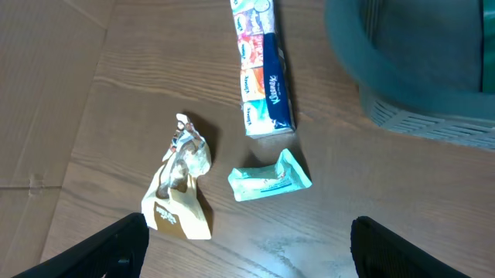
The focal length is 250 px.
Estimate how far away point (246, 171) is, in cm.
39.4
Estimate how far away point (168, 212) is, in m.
0.435
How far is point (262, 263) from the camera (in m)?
0.413
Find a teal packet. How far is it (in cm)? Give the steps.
Position in the image: (257, 182)
Opposite edges: (233, 190), (300, 167)
Size in pixels = √((300 − 233)² + (190 − 167)²) = 71 px
Real size ≈ 11.3 cm
Depth = focal length × real size / size in pixels = 250 × 11.3 / 71 = 39.8 cm
